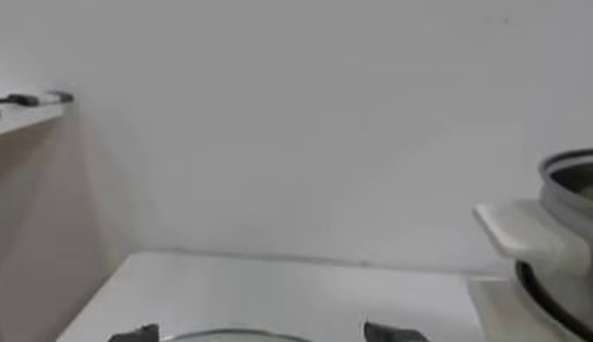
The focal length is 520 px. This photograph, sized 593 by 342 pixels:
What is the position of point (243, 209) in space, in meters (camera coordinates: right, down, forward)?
(-0.074, 0.054, 0.710)

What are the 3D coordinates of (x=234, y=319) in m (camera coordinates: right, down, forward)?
(-0.069, 0.164, 0.557)

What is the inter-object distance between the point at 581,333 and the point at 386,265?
43.0 cm

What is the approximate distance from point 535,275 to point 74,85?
1.939ft

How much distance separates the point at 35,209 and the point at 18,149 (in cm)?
9.0

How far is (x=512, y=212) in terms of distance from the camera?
34.3 cm

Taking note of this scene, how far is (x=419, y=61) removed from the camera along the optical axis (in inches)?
25.91

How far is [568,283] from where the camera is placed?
0.30 meters

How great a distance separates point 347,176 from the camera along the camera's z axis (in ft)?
2.28

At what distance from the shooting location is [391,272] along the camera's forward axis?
704 mm

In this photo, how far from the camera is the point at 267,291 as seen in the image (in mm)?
625

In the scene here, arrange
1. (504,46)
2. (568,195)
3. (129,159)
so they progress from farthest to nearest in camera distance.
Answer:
(129,159) > (504,46) > (568,195)

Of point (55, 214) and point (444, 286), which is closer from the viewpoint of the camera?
point (444, 286)

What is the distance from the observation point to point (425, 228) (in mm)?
708

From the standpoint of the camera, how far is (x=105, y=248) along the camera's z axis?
0.73m

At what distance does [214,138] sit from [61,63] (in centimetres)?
22.8

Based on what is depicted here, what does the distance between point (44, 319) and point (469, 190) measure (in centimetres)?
65.7

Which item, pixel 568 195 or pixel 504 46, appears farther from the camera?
pixel 504 46

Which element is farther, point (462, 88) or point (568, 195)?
point (462, 88)

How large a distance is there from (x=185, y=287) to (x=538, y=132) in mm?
475

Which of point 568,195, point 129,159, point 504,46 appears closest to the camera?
point 568,195

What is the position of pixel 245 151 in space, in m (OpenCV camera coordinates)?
(-0.070, -0.025, 0.691)

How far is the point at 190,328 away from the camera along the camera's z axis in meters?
0.53
